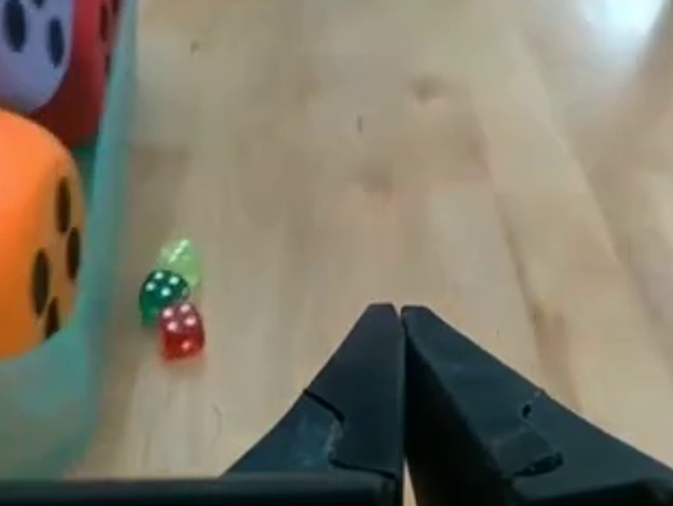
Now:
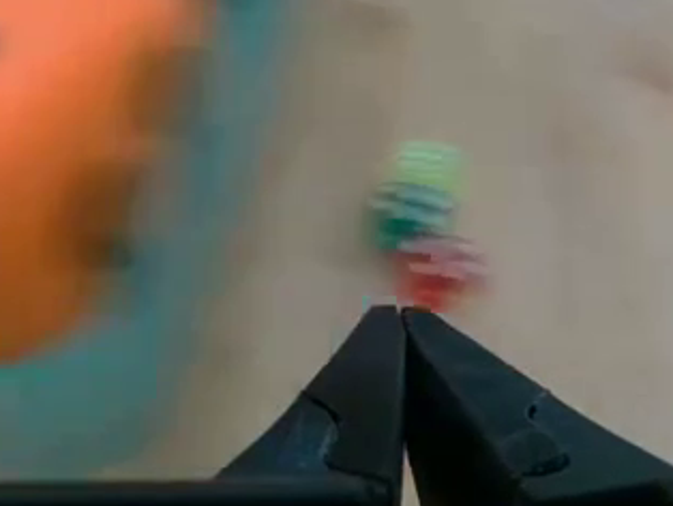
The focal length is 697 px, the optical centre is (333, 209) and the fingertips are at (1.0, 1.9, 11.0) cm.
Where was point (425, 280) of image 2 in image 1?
[173, 336]
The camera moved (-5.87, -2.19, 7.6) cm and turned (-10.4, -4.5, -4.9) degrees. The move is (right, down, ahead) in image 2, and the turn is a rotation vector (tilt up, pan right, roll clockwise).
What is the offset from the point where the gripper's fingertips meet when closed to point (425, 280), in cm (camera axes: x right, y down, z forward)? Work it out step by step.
Same point in image 1: (173, 336)
Lens distortion: small
Corrected for the turn = (173, 336) rotated by (10.4, 4.5, 4.9) degrees = (227, 196)
Parallax in x = 227 − 425 = -198 px
Pixels from centre = 227 − 333 = -106 px
Depth = (focal length × move right − pixels from centre × move ahead) / parallax = (697 × (-5.87) − (-106) × 7.6) / (-198) = (-4091.39 − (-805.6)) / (-198) = -3285.79 / (-198) = 16.6 cm
Right of the camera = (x − centre x) × depth / focal length = (425 − 333) × 16.6 / 697 = 2.2 cm
Down from the camera = (y − centre y) × depth / focal length = (280 − 209) × 16.6 / 697 = 1.7 cm
Offset = (right, down, depth) − fingertips = (2.2, 1.7, 16.6) − (1.0, 1.9, 11.0) = (1.2, -0.2, 5.6) cm
Is that point where the fingertips would close? no
